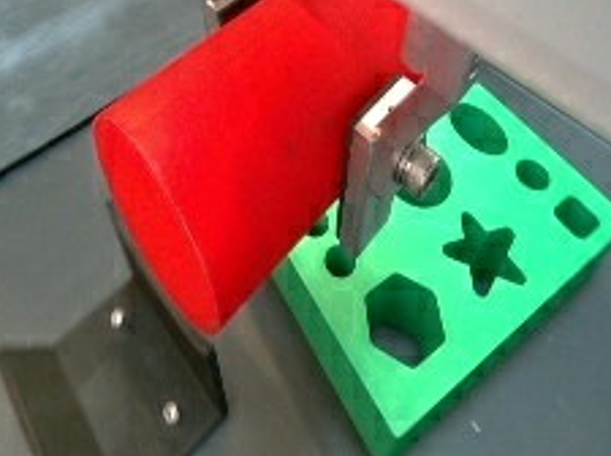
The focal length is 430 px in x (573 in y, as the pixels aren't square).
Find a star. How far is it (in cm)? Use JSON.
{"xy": [487, 253], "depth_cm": 32.6}
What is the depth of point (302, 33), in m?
0.129
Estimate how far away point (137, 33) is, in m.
0.463
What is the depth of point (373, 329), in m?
0.324
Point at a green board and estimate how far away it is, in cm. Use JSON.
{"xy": [454, 278], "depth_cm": 29.0}
